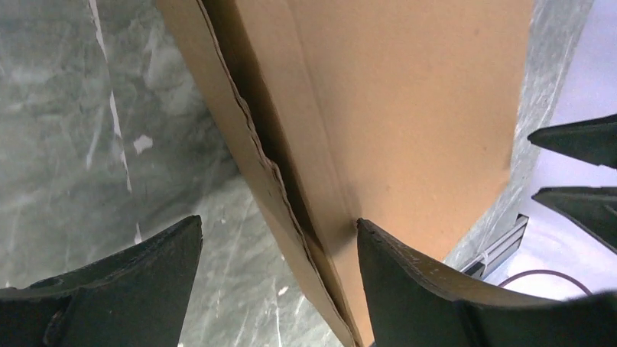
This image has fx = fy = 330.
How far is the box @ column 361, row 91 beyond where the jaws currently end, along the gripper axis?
29 mm
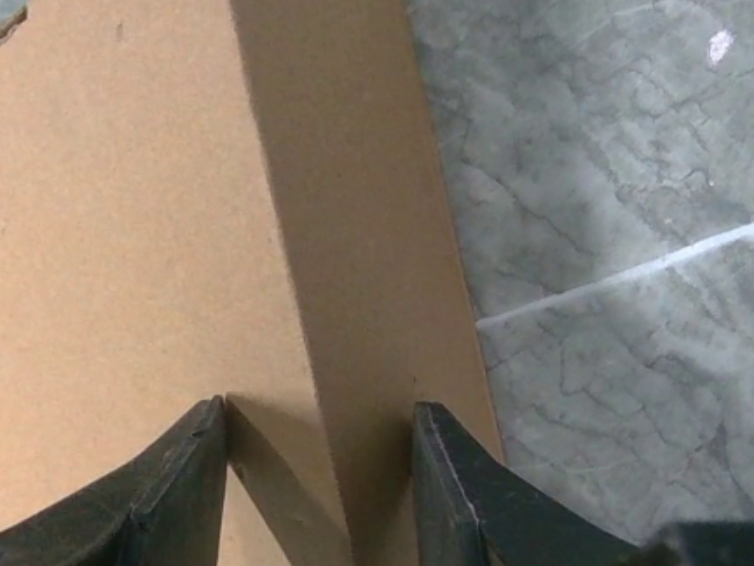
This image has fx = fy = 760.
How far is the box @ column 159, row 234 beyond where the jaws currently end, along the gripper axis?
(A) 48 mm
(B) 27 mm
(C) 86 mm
(B) 27 mm
